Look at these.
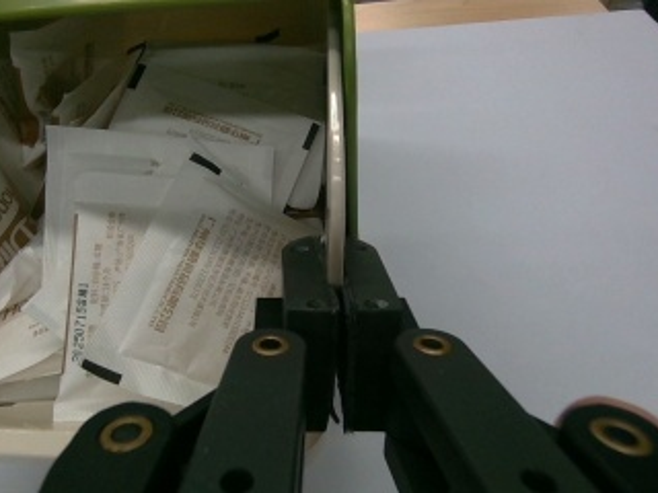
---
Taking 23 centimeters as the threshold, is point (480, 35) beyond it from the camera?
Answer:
Yes.
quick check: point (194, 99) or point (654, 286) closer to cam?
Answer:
Point (194, 99).
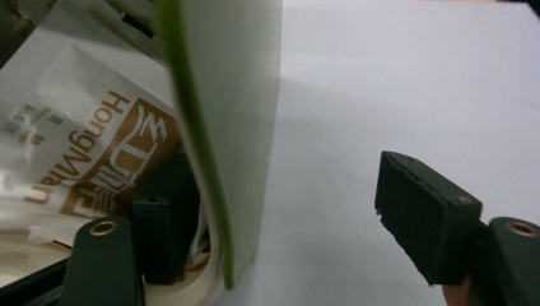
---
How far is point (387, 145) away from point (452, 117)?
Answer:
5.2 centimeters.
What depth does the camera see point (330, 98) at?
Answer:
18.6 centimeters.
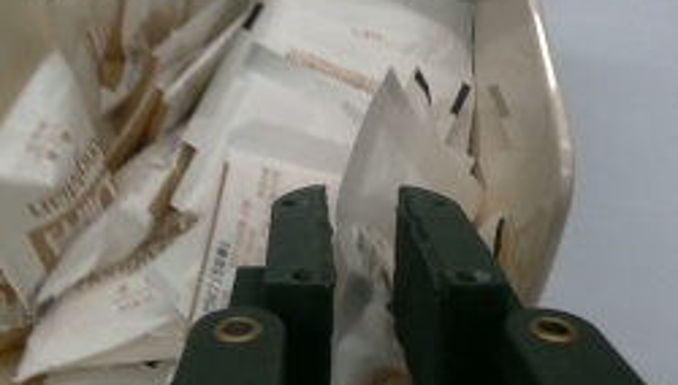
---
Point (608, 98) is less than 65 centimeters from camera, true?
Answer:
Yes.
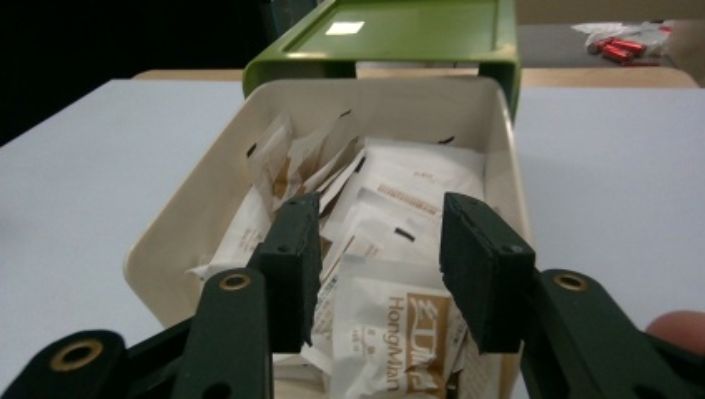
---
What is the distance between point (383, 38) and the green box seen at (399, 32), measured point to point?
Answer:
1.5 centimeters.
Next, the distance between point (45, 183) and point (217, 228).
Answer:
32.8 centimeters.
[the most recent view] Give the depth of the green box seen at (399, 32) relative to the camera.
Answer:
21.7 centimeters.
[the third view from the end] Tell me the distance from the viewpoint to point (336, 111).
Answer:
18.0 centimeters.
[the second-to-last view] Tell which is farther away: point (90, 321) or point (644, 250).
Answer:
Point (644, 250).
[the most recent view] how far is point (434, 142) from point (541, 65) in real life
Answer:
194.6 centimeters.
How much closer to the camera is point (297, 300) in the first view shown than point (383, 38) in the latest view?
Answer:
13.1 centimeters.
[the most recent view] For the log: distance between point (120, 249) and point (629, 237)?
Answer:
37.6 centimeters.
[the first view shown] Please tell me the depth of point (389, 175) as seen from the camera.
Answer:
24.1 centimeters.
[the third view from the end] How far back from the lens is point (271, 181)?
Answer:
15.2 centimeters.
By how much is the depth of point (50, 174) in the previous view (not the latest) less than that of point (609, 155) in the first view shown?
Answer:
9.8 centimeters.
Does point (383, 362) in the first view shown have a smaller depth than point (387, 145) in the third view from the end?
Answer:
Yes.
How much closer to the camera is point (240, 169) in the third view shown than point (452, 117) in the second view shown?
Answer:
3.8 centimeters.
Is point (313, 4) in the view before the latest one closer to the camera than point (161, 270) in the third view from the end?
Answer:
No.
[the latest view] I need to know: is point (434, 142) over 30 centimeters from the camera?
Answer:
No.
